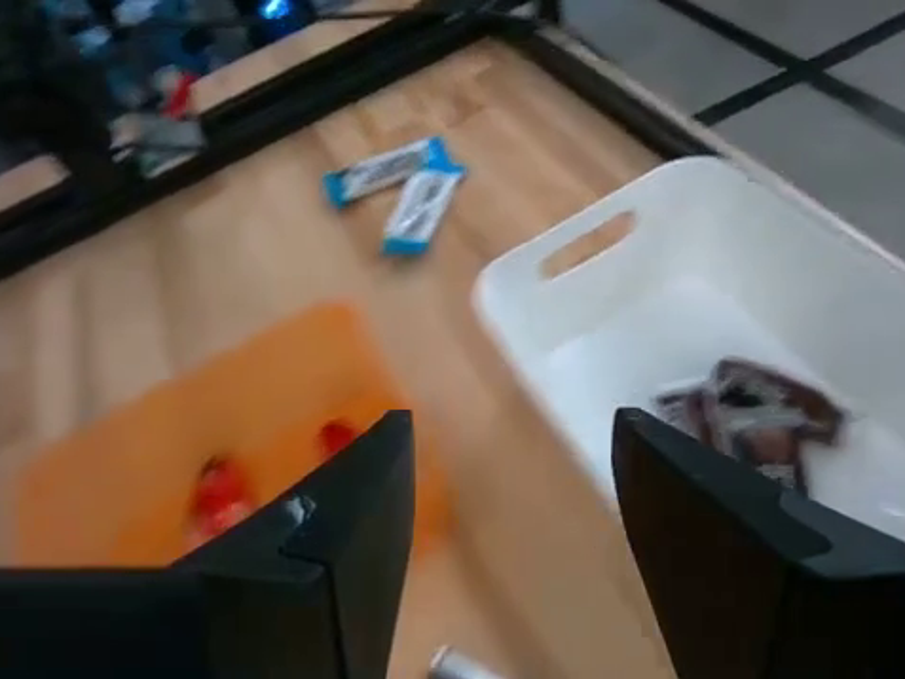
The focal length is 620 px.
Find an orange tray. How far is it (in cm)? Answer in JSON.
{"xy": [243, 408], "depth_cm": 33.4}
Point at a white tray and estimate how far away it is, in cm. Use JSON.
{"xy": [733, 277], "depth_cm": 32.3}
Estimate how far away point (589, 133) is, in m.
0.450
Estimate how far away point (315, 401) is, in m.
0.350
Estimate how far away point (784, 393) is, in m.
0.276
